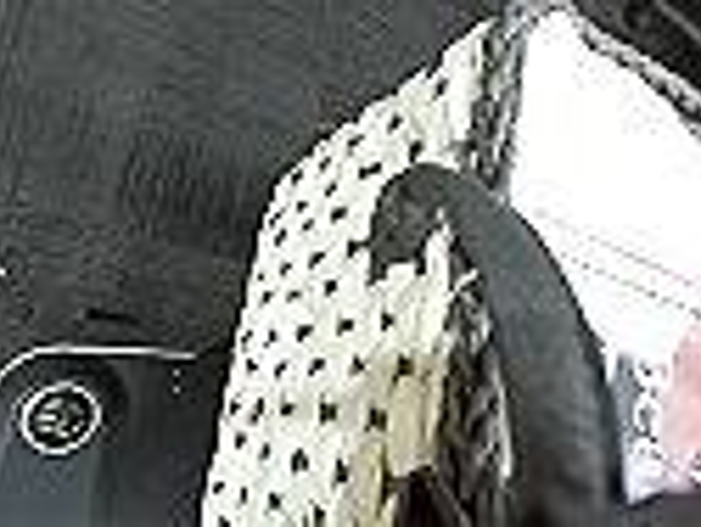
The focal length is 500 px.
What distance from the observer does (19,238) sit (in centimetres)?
63.1

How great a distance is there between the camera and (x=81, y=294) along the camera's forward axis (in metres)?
0.661

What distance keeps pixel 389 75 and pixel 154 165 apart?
445 mm

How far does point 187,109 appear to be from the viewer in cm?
73.7

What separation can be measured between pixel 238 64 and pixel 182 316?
0.389 metres

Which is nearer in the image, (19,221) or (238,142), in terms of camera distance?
(19,221)

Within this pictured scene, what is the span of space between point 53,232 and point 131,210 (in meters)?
0.098

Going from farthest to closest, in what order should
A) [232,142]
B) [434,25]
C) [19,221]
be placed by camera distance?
[434,25] → [232,142] → [19,221]

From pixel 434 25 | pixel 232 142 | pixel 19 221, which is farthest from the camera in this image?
pixel 434 25

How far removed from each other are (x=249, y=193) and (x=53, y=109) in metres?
0.271

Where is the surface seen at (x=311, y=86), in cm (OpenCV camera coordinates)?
(-6.4, -28.9, 83.4)

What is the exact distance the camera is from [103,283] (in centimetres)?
67.4

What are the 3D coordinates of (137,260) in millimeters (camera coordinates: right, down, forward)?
(-291, -4, 695)

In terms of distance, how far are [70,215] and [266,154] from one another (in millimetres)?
288

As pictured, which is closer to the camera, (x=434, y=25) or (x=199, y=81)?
(x=199, y=81)

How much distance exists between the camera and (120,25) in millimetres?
699

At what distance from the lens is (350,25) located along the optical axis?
0.875m

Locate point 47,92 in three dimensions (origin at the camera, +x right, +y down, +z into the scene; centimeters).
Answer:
(-38.5, -21.8, 65.3)

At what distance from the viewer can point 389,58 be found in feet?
2.989

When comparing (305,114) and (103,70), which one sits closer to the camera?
(103,70)

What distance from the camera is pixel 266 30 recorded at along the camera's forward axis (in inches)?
31.53

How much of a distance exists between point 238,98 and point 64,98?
0.231 m

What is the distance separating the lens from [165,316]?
0.710 m
